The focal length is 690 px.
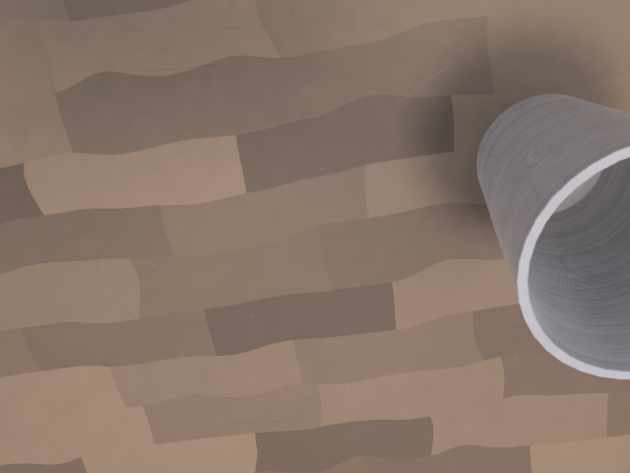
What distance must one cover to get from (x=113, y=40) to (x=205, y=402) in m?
0.18

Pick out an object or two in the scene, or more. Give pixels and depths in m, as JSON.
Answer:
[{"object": "cup", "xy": [599, 235], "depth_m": 0.281}]

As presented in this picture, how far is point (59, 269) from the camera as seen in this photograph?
0.32 m

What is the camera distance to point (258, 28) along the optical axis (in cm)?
27.3

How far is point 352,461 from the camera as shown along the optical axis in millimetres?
365

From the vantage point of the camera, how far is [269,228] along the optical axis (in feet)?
1.01

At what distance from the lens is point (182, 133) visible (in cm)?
28.9

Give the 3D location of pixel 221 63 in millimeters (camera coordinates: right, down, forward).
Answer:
(-38, -70, 278)

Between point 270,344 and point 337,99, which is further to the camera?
point 270,344

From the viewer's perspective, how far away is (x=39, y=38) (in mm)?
272

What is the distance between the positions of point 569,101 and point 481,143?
4.0cm

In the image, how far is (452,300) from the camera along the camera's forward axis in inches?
12.82

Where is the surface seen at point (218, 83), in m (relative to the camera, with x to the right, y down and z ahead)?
(-0.040, -0.063, 0.281)

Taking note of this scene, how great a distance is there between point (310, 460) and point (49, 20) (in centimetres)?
24.7

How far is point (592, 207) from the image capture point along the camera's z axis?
294 mm

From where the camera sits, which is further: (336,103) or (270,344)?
(270,344)

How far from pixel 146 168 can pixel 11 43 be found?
7.3cm
